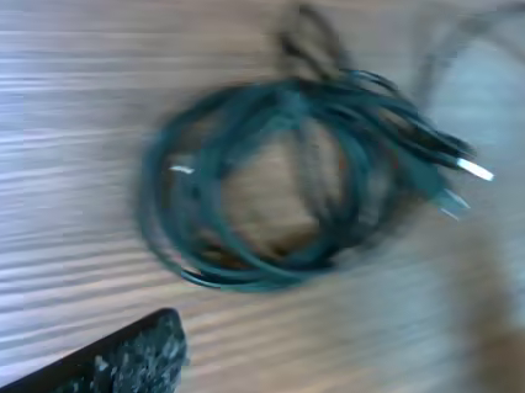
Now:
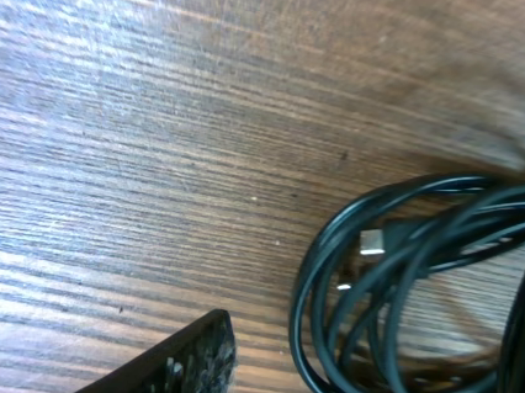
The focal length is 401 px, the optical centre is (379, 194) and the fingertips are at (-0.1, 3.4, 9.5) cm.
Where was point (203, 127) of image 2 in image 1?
[8, 116]
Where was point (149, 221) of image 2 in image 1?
[1, 203]
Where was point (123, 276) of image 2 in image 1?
[1, 254]
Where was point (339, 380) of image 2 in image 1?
[207, 268]
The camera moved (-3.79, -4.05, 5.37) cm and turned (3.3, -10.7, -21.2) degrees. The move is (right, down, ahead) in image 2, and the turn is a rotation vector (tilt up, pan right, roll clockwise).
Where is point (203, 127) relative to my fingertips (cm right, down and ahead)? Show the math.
In image 1: (8, 116)
Lens distortion: small
Corrected for the turn = (8, 116) rotated by (-3.3, 10.7, 21.2) degrees = (170, 50)
Disparity in y = 50 − 127 = -77 px
Pixels from centre = 50 − 194 = -144 px
Depth = (focal length × move down − pixels from centre × move ahead) ÷ disparity = (401 × (-4.05) − (-144) × 5.37) ÷ (-77) = (-1624.05 − (-773.28)) ÷ (-77) = -850.77 ÷ (-77) = 11.0 cm
Right of the camera = (x − centre x) × depth ÷ focal length = (203 − 379) × 11.0 ÷ 401 = -4.8 cm
Down from the camera = (y − centre y) × depth ÷ focal length = (127 − 194) × 11.0 ÷ 401 = -1.8 cm
From the fingertips = (right, down, depth) − fingertips = (-4.8, -1.8, 11.0) − (-0.1, 3.4, 9.5) = (-4.7, -5.2, 1.5) cm
If I closed now, would that point be between the fingertips? no
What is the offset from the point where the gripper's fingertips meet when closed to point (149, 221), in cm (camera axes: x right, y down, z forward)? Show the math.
In image 1: (1, 203)
Lens distortion: small
Corrected for the turn = (1, 203) rotated by (-3.3, 10.7, 21.2) degrees = (137, 117)
Disparity in y = 117 − 221 = -104 px
Pixels from centre = 117 − 194 = -77 px
Depth = (focal length × move down − pixels from centre × move ahead) ÷ disparity = (401 × (-4.05) − (-77) × 5.37) ÷ (-104) = (-1624.05 − (-413.49)) ÷ (-104) = -1210.56 ÷ (-104) = 11.6 cm
Right of the camera = (x − centre x) × depth ÷ focal length = (149 − 379) × 11.6 ÷ 401 = -6.7 cm
Down from the camera = (y − centre y) × depth ÷ focal length = (221 − 194) × 11.6 ÷ 401 = 0.8 cm
From the fingertips = (right, down, depth) − fingertips = (-6.7, 0.8, 11.6) − (-0.1, 3.4, 9.5) = (-6.6, -2.6, 2.1) cm
If I closed now, would that point be between the fingertips? no
